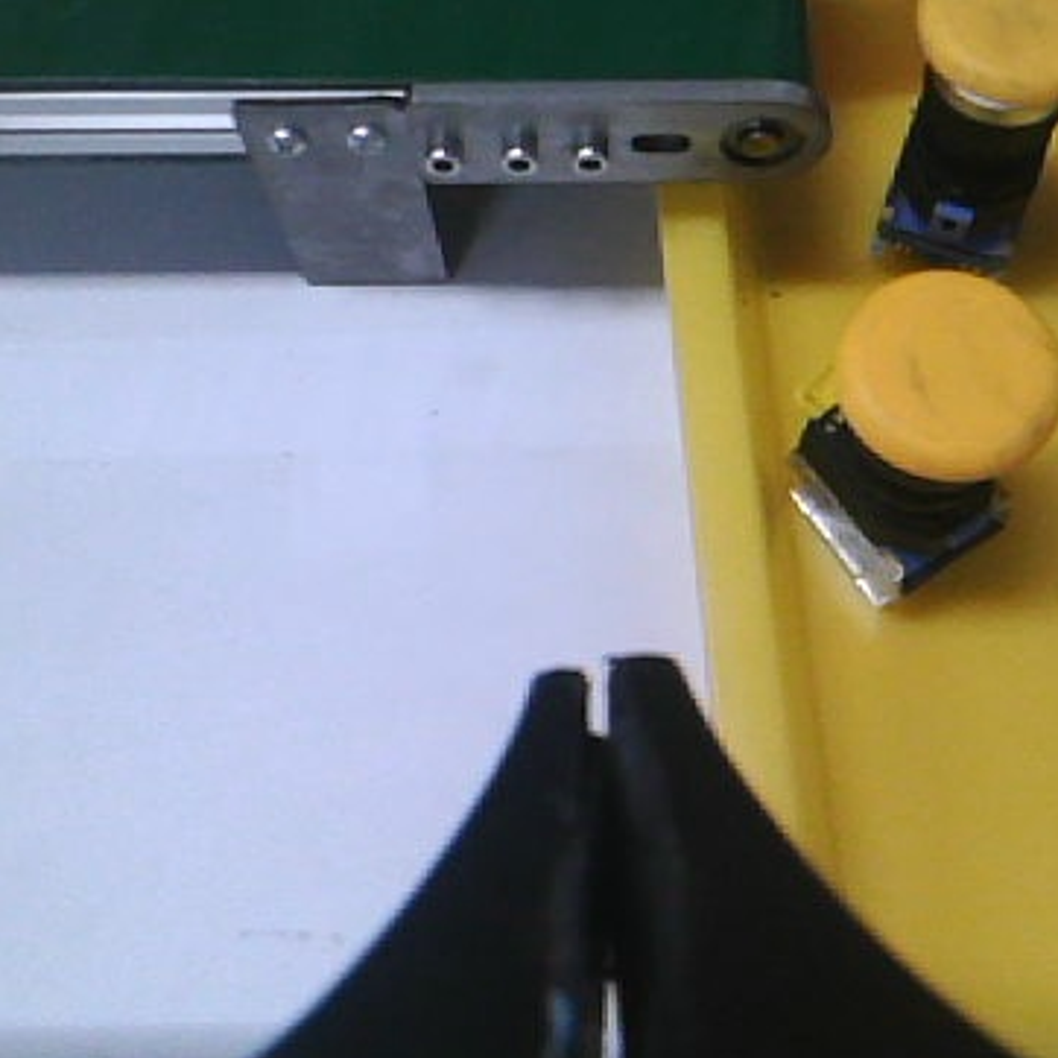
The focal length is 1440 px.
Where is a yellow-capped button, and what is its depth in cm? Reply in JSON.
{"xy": [948, 366], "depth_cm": 23.9}
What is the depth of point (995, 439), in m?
0.23
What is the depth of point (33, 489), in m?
0.32
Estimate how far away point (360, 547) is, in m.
0.31
